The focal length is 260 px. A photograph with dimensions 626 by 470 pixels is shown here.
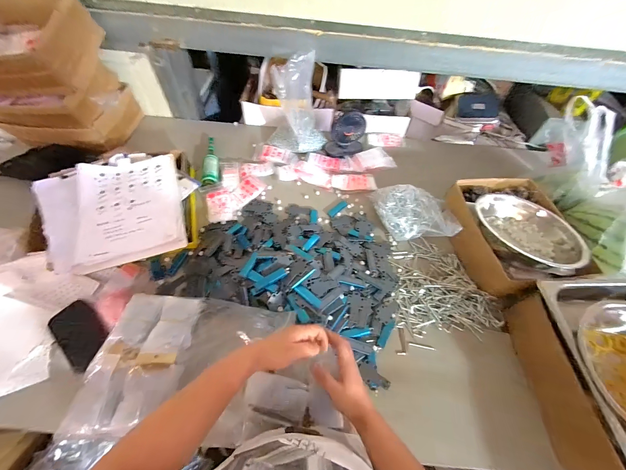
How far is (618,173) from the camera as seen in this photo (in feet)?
2.613

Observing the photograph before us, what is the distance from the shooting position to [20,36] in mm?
770

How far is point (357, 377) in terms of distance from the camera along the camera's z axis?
1.486 feet

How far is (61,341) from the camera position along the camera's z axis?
584 millimetres

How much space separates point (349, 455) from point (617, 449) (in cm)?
45.2

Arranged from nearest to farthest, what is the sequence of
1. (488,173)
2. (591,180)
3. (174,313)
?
(174,313)
(591,180)
(488,173)

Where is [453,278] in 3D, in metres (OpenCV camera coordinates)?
(0.373, 0.117, 0.699)

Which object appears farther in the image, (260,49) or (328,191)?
(260,49)

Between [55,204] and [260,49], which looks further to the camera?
[260,49]

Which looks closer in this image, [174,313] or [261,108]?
[174,313]

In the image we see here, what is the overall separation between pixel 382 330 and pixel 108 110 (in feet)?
3.431

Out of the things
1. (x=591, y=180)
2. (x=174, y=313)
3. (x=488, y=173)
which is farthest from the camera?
(x=488, y=173)

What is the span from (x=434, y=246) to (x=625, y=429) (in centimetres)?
47.5

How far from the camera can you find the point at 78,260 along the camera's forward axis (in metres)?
0.558

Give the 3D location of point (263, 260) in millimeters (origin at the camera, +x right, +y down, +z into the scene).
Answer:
(-121, 61, 638)

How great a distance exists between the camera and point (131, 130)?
3.126 ft

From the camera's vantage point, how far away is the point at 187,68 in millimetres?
1001

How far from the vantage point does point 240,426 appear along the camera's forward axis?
18.67 inches

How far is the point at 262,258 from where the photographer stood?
63.4 cm

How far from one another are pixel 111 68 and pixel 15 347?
84.8cm

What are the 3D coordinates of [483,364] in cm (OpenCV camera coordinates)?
(40.1, 30.4, 61.7)

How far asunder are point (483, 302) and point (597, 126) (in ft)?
1.627

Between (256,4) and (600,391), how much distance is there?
1444mm
